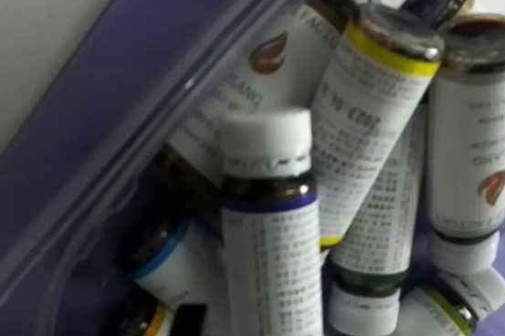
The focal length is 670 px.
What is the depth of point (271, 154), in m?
0.149
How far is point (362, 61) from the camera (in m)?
0.151
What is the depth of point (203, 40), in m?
0.180
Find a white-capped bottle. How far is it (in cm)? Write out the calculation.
Position in the image: (268, 184)
Edge pixels: (225, 264), (318, 260)
Span in the image = sqrt((318 - 225)^2 + (264 - 260)^2) = 93 px
Real span ≈ 2.2 cm
Depth = focal length * real span / span in the image = 670 * 2.2 / 93 = 15.8 cm
